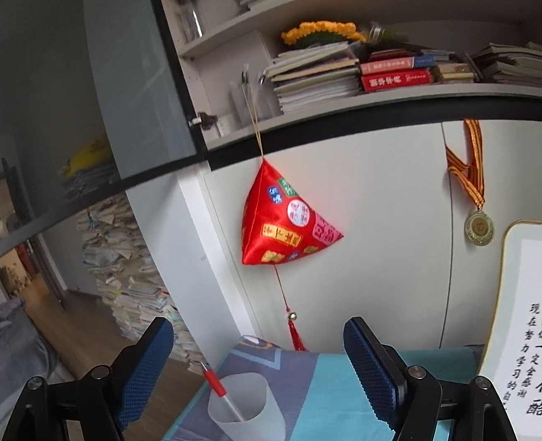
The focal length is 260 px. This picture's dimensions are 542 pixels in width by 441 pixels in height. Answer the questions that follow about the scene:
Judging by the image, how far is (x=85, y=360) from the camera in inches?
47.83

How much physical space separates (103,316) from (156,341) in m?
2.306

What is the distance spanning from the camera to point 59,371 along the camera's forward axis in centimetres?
82.2

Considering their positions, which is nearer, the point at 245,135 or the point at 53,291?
the point at 245,135

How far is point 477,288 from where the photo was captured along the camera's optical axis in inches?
16.00

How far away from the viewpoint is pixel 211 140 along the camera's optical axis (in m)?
0.578

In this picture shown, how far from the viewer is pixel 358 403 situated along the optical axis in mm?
256

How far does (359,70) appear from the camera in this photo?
40.6 centimetres

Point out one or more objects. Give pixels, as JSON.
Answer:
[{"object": "frosted cup", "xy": [250, 417]}]

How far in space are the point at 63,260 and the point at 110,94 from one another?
315.1 centimetres

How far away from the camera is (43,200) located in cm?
27.9

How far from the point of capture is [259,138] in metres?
0.493

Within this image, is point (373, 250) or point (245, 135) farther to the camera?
point (245, 135)

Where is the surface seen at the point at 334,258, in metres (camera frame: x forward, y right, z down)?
(0.531, 0.137, 0.080)

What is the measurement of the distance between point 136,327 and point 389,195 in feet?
4.649

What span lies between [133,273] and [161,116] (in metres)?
0.764

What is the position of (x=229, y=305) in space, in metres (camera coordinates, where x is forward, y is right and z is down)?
(0.645, -0.111, 0.222)

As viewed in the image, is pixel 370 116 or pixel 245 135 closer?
pixel 370 116
